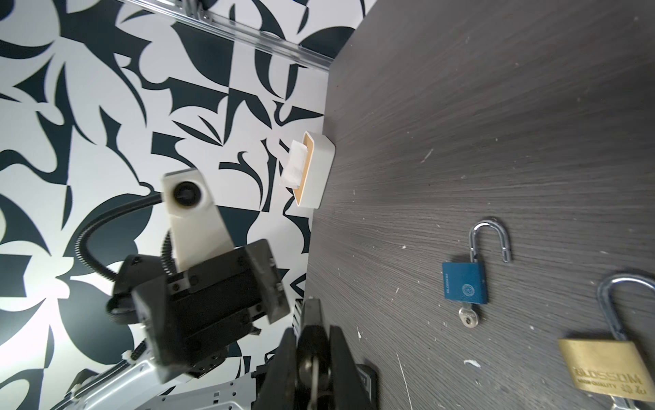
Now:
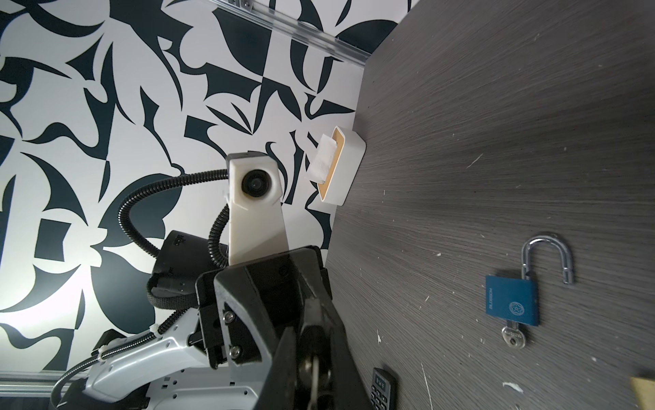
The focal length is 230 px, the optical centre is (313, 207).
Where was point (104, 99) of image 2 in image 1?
[60, 122]
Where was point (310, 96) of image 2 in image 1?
[278, 104]
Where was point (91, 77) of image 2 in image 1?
[43, 99]
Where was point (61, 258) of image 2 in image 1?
[23, 294]
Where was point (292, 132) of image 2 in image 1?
[263, 140]
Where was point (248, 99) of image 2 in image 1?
[215, 111]
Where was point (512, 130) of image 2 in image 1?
[454, 125]
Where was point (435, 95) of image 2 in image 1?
[391, 96]
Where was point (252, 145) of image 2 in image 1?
[224, 156]
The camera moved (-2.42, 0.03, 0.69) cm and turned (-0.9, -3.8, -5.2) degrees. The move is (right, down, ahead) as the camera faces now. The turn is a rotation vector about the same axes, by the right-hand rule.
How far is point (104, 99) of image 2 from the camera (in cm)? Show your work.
Same point in image 1: (60, 122)
Lens distortion: small
With the camera's turn undone = (60, 122) rotated by (0.9, 3.8, 5.2) degrees = (98, 103)
Shift in x = 98 - 104 = -6 px, too small to triangulate
Estimated depth: about 58.4 cm
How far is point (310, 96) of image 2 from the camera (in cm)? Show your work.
Same point in image 1: (278, 104)
Lens distortion: small, but non-square pixels can throw off triangulation
Estimated depth: about 72.4 cm
